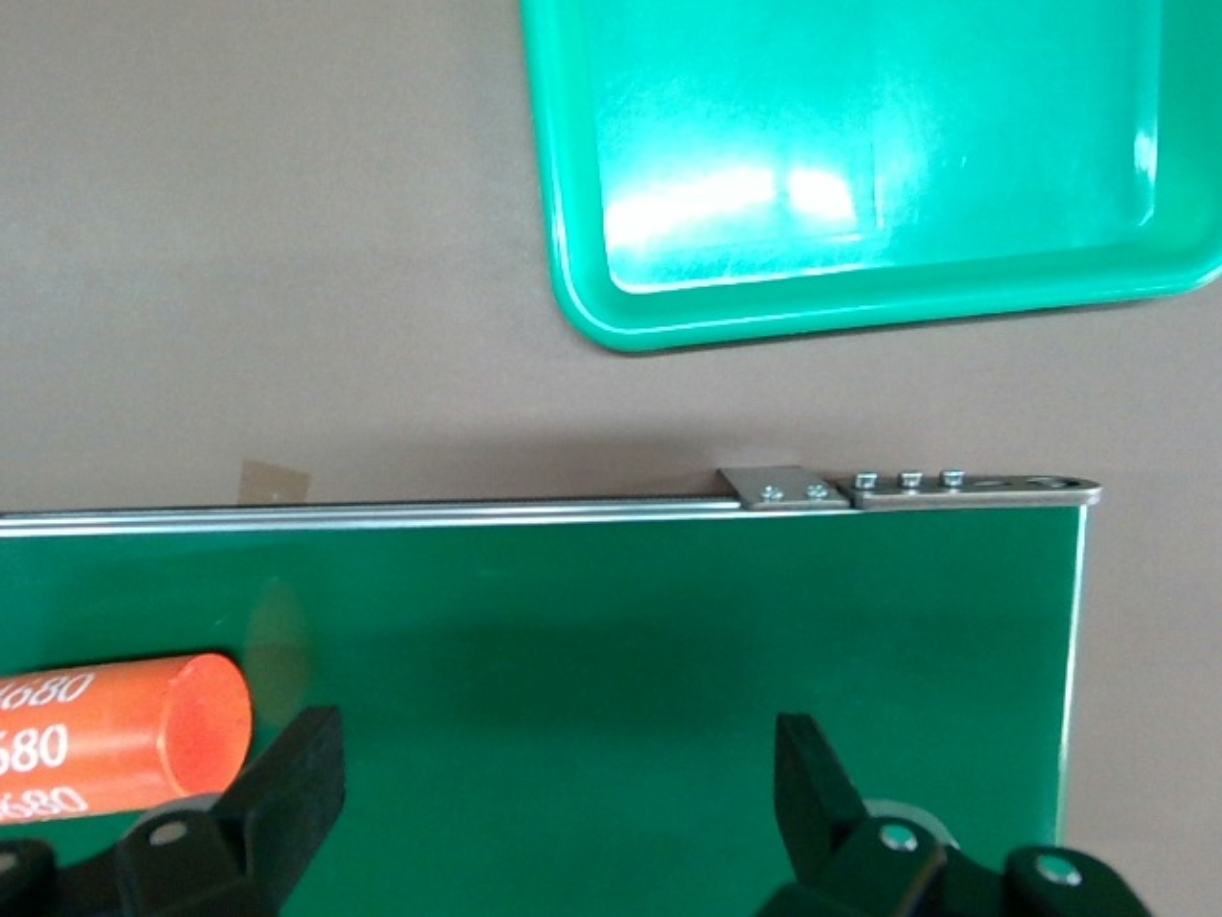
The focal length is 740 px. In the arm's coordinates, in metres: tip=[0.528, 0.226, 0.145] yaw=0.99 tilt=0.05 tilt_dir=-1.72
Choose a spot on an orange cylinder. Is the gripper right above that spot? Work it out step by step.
Orange cylinder: pixel (121, 736)
Going straight down, the gripper lands at: (591, 610)
Gap right in the image ≈ -0.139 m
Gap up in the image ≈ -0.028 m
Image right, in the arm's axes = (cos(yaw), sin(yaw)) = (cos(0.99), sin(0.99)) = (0.549, 0.836)
Image up, in the arm's axes = (-sin(yaw), cos(yaw)) = (-0.836, 0.549)
Move = gap right × image right + gap up × image up = -0.139 × (0.549, 0.836) + (-0.028) × (-0.836, 0.549) = (-0.053, -0.132) m
New position = tip + move = (0.528, 0.226) + (-0.053, -0.132) = (0.475, 0.094) m
Length of the move = √((-0.053)² + (-0.132)²) = 0.142 m
Lined up (within 0.02 m)? 0.142 ≥ 0.02, so no
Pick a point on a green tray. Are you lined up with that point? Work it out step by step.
Green tray: pixel (766, 167)
Going straight down, the gripper lands at: (591, 610)
Gap right in the image ≈ 0.065 m
Gap up in the image ≈ 0.155 m
Image right, in the arm's axes = (cos(yaw), sin(yaw)) = (cos(0.99), sin(0.99)) = (0.549, 0.836)
Image up, in the arm's axes = (-sin(yaw), cos(yaw)) = (-0.836, 0.549)
Move = gap right × image right + gap up × image up = 0.065 × (0.549, 0.836) + 0.155 × (-0.836, 0.549) = (-0.094, 0.139) m
New position = tip + move = (0.528, 0.226) + (-0.094, 0.139) = (0.434, 0.365) m
Length of the move = √((-0.094)² + 0.139²) = 0.168 m
Lined up (within 0.02 m)? 0.168 ≥ 0.02, so no
